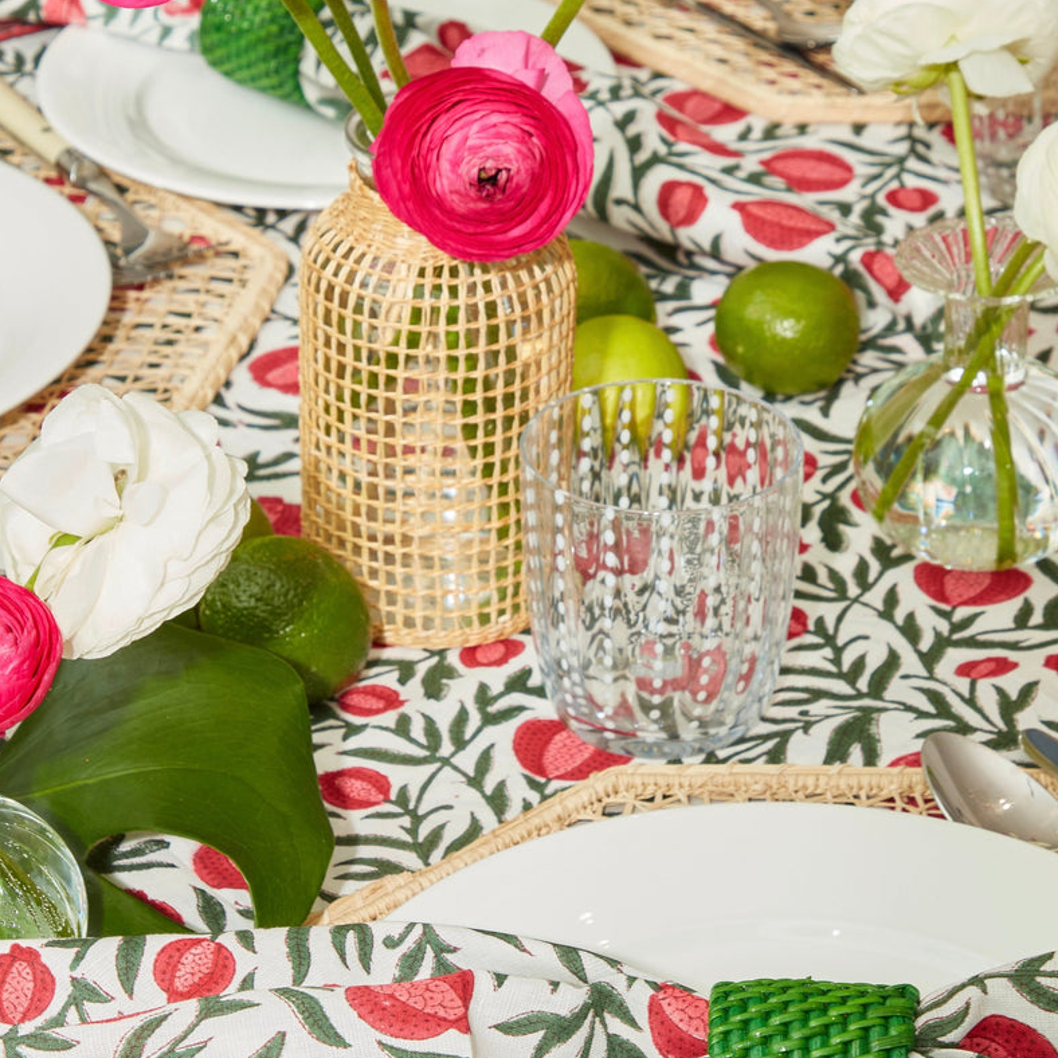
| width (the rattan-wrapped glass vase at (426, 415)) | 4 in. |
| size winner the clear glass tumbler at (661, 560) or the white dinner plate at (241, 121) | The white dinner plate. |
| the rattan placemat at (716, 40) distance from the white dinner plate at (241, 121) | 9 in. |
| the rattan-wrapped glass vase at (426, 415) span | 7 in. |
